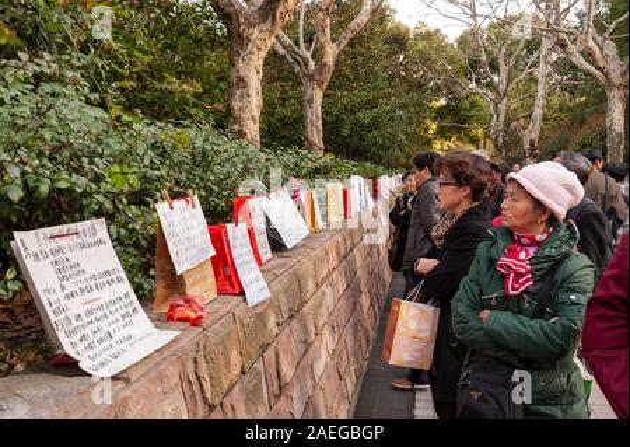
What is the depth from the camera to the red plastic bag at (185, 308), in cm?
262.9
